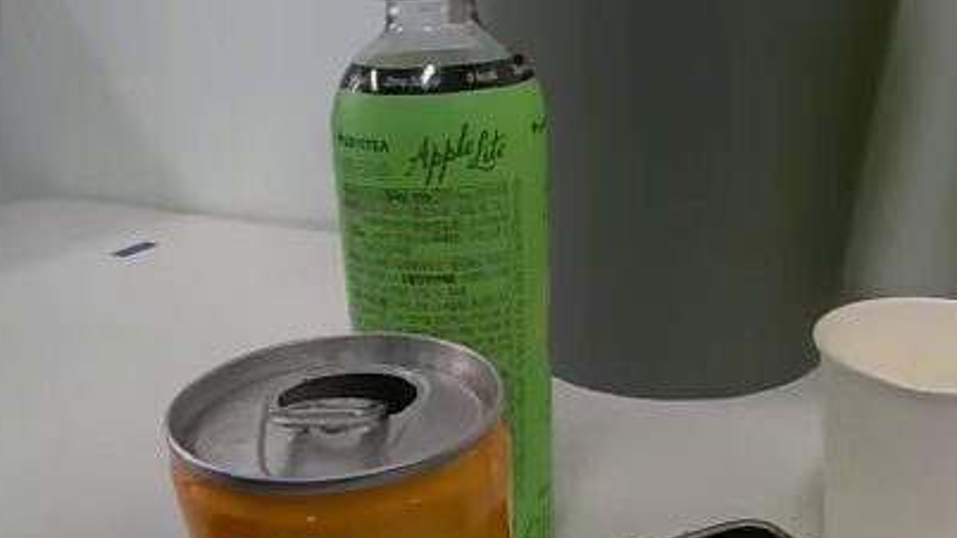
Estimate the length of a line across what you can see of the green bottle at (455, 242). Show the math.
True size ≈ 6.0 cm
Edges: (344, 246), (549, 240)
Apparent size = √((549 − 344)² + (246 − 240)²) = 205 px
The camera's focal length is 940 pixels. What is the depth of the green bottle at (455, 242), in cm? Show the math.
Depth = focal length × true size ÷ apparent size = 940 × 6.0 ÷ 205 = 27.5 cm
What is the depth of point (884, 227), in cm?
50.4
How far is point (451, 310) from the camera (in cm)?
26.5
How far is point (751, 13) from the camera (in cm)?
34.8
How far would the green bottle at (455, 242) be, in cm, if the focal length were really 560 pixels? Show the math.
Depth = focal length × true size ÷ apparent size = 560 × 6.0 ÷ 205 = 16.4 cm
